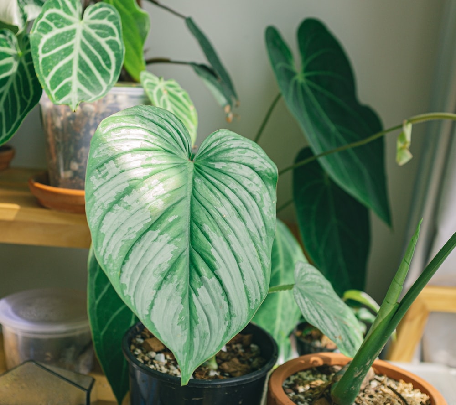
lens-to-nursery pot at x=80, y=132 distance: 762 millimeters
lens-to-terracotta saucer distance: 777 millimeters
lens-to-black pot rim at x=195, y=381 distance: 597 millimeters
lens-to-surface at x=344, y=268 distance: 931 millimeters
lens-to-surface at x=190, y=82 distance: 1003 millimeters
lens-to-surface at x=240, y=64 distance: 995 millimeters
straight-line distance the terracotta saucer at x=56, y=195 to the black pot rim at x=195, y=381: 292 millimeters
